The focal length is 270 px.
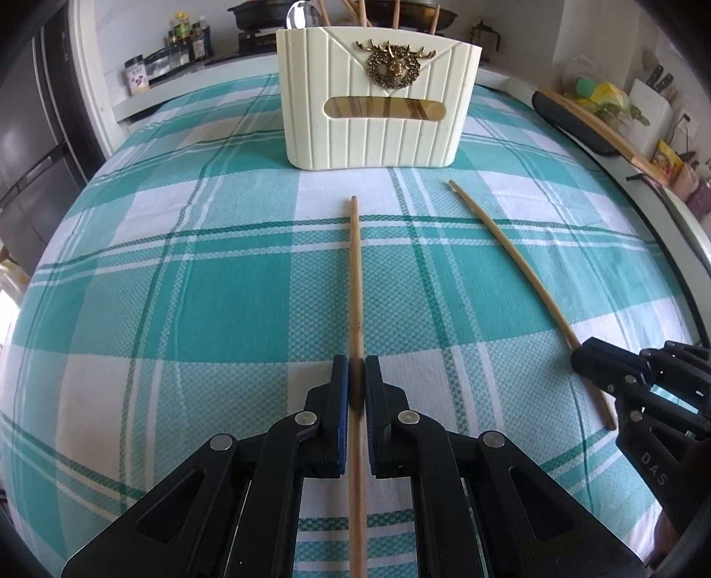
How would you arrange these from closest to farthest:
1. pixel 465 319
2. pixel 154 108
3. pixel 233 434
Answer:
pixel 233 434 → pixel 465 319 → pixel 154 108

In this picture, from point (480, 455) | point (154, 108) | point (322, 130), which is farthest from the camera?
point (154, 108)

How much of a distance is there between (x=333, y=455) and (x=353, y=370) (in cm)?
5.3

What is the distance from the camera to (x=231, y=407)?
4.45 inches

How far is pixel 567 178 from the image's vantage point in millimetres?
259

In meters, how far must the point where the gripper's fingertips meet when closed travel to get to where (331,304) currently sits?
0.035

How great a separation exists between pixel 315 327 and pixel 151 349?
0.099 metres

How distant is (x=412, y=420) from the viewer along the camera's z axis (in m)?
0.076

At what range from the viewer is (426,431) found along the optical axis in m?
0.071

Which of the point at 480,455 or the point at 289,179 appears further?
the point at 289,179

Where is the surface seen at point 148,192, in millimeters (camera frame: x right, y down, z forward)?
(-207, -103, 207)

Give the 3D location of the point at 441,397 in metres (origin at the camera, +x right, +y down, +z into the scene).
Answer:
(0.042, 0.049, 0.119)

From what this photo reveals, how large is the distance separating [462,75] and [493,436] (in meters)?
0.231

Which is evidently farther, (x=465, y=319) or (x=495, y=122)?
(x=495, y=122)

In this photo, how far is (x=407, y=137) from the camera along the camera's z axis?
19.8 centimetres

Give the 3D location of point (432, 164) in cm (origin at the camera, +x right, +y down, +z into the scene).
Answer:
(7.2, -11.8, 22.3)

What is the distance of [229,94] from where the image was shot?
385 mm

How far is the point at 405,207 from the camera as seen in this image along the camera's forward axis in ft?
0.632

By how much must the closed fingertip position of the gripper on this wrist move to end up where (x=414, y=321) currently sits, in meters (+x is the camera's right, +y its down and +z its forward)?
(0.033, -0.021, 0.011)

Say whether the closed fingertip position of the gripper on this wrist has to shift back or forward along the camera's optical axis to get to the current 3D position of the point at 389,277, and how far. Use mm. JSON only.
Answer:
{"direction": "forward", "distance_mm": 27}

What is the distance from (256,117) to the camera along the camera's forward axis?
299 mm

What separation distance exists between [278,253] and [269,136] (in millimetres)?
184

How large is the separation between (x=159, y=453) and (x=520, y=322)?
21.3 cm

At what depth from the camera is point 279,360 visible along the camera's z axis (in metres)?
0.128

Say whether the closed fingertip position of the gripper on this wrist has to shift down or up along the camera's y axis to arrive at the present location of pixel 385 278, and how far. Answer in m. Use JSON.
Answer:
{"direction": "up", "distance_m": 0.043}

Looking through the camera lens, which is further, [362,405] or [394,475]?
[362,405]

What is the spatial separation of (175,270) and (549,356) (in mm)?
242
